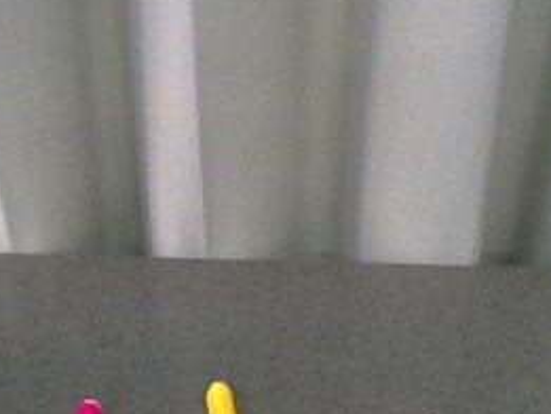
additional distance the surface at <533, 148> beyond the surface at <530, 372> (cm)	11
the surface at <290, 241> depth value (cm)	69
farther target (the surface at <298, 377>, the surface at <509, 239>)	surface at <509, 239>
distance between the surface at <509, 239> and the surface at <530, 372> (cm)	17
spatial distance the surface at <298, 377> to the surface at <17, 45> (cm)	29
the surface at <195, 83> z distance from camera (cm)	57
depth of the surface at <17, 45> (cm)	57
